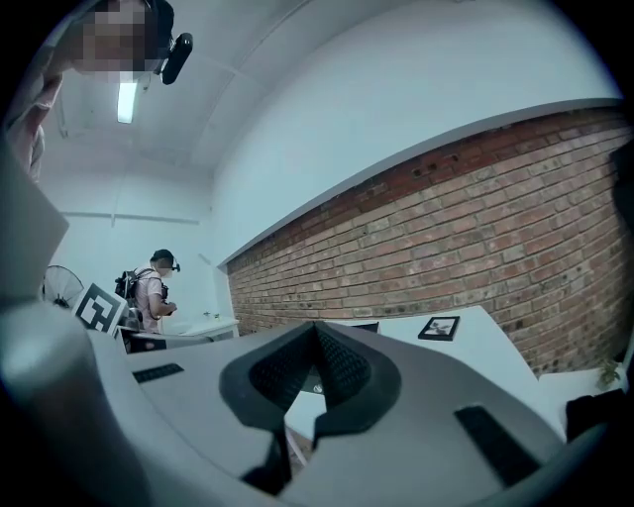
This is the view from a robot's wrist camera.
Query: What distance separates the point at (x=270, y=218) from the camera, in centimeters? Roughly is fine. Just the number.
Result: 99
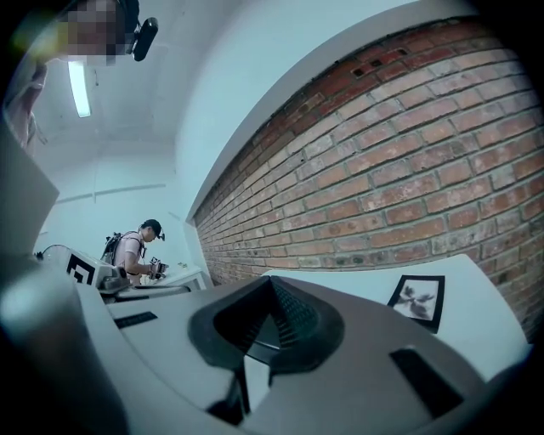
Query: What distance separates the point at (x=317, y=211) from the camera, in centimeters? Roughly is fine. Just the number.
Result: 45
